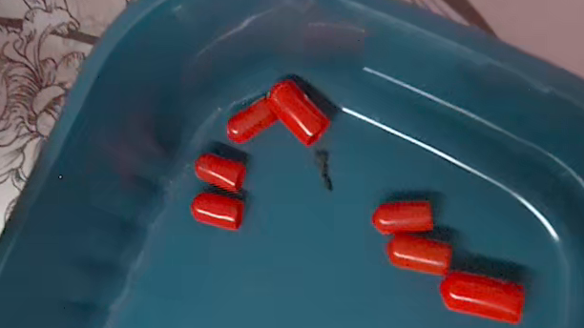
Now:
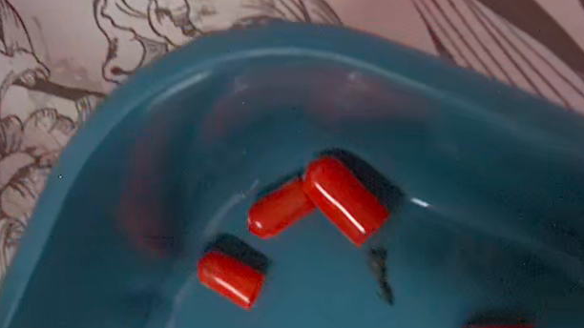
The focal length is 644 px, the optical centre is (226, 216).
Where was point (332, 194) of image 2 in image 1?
[289, 109]
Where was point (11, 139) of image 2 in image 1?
[47, 76]
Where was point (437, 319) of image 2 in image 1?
[363, 199]
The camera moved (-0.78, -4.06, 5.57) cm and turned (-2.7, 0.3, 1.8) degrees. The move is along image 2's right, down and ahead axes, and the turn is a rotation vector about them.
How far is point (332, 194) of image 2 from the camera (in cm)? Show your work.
In image 1: (289, 109)
Lens distortion: small, but non-square pixels can throw off triangulation
Depth ≈ 16.2 cm
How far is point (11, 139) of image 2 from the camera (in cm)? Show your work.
In image 1: (47, 76)
Lens distortion: small, but non-square pixels can throw off triangulation
Depth ≈ 20.5 cm
